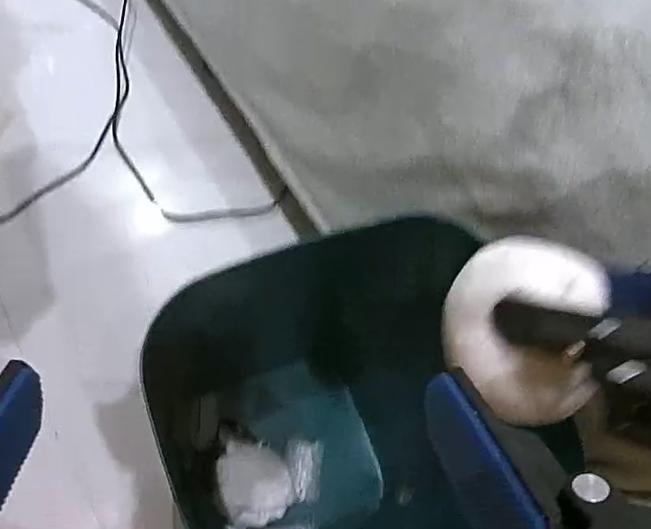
Taking depth into account, the spot at pixel (341, 221) and the spot at pixel (254, 479) are 23 cm apart.
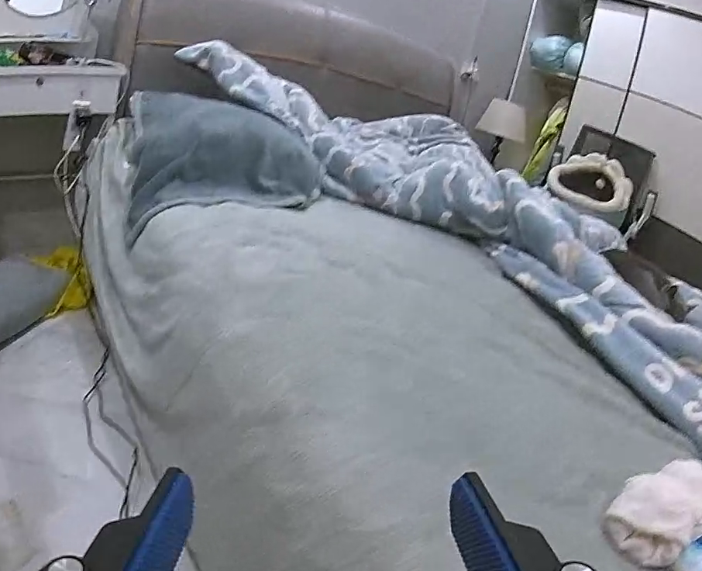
Taking depth into account, the spot at pixel (182, 134) and the spot at pixel (247, 178) are 17 cm apart.
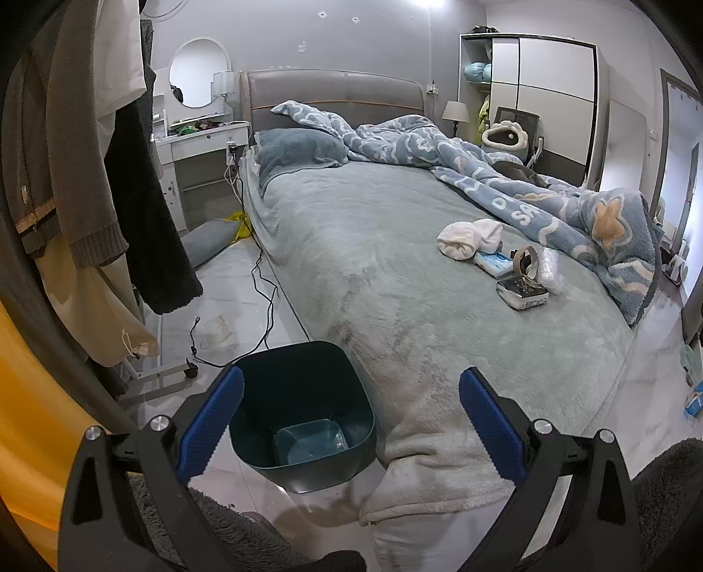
Taking depth into account, the spot at pixel (310, 116) and the spot at pixel (330, 124) are 12 cm apart.
